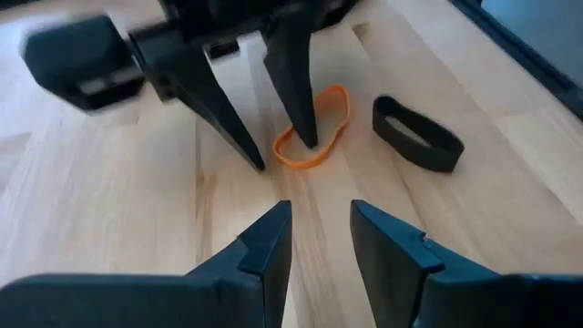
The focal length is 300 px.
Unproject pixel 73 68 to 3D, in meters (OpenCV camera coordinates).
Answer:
(-0.096, -0.043, 0.128)

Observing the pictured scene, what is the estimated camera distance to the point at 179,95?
0.18 metres

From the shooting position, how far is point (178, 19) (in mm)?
149

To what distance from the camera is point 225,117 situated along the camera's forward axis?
0.528ft

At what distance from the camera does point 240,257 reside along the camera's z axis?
0.211 ft

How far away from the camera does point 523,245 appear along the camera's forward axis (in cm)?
13.6

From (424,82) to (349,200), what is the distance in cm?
10.9

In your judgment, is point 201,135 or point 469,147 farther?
point 201,135

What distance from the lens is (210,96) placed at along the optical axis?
157 mm

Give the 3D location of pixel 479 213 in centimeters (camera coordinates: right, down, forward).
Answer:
(9.4, 2.4, 14.8)

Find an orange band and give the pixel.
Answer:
[311,163]

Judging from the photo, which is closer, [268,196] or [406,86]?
[268,196]

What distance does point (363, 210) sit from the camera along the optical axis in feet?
0.31

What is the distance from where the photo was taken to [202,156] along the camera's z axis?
0.648 ft

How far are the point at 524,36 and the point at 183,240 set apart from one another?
0.28 m

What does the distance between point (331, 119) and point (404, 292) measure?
5.75 inches

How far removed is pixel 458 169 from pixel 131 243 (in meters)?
0.19

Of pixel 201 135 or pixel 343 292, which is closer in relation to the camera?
pixel 343 292
